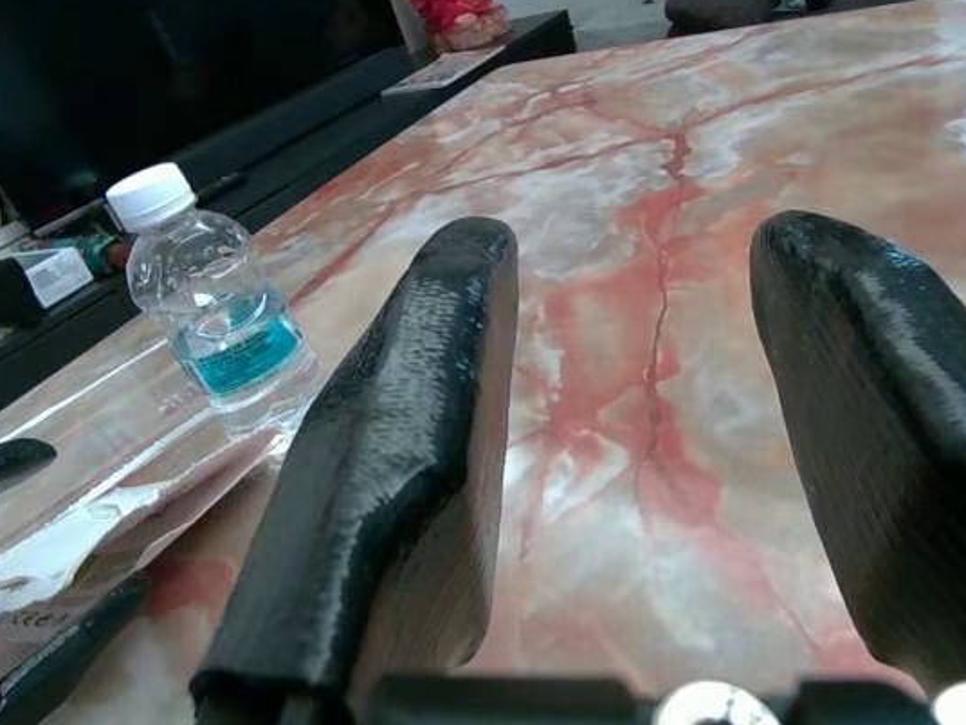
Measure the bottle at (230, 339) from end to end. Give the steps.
Physical span ≈ 12.7 cm
Edges: (139, 173), (281, 430)
Span in the image = √((281 − 139)² + (430 − 173)²) = 294 px
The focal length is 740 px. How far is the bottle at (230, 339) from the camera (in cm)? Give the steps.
Distance = focal length × physical span / span in the image = 740 × 12.7 / 294 = 32.0 cm
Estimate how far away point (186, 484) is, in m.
0.305
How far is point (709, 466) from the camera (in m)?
0.264
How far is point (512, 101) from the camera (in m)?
0.779
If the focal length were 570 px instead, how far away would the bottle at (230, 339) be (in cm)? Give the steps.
Distance = focal length × physical span / span in the image = 570 × 12.7 / 294 = 24.6 cm
